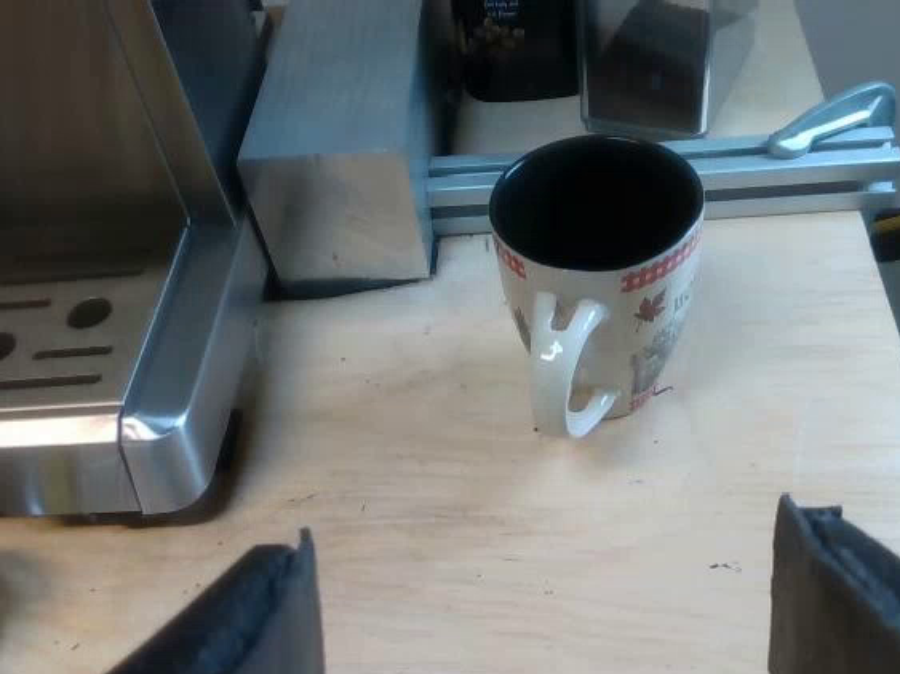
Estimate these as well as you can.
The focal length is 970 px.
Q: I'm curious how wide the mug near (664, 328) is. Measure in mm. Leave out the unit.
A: 75
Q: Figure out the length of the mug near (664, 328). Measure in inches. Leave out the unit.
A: 5
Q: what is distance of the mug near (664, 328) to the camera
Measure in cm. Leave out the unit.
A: 38
